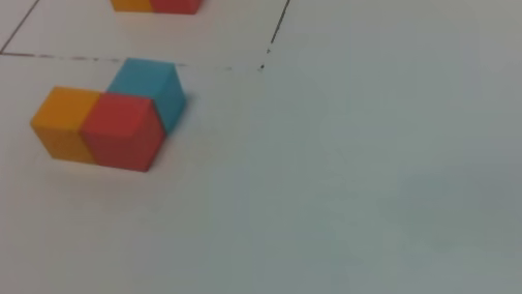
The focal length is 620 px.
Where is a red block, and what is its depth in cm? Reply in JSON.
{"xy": [122, 130], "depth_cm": 44.7}
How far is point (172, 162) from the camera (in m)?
0.471
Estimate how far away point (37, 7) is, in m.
0.608
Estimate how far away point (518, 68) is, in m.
0.503
